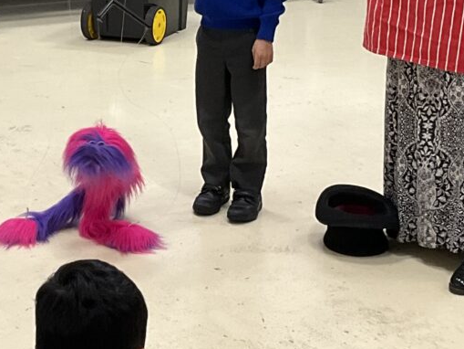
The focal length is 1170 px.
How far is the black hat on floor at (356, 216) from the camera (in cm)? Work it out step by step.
Edges: (315, 216), (398, 216)
Real span ~ 22.1 cm
Apparent span = 398 - 315 = 83 px
Depth = focal length * real span / apparent span = 1170 * 22.1 / 83 = 311.5 cm
